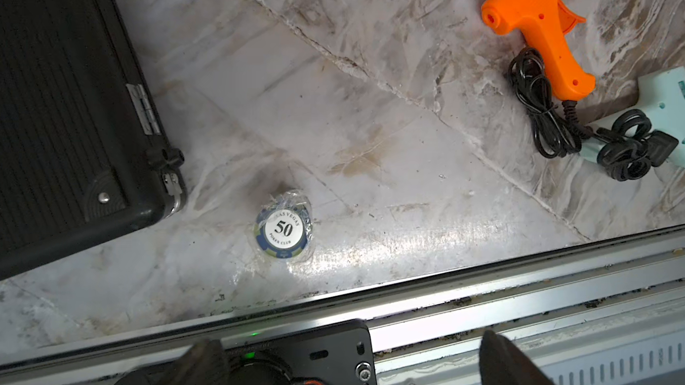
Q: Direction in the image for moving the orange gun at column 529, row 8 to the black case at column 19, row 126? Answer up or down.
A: down
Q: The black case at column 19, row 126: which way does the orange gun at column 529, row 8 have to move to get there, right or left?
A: left
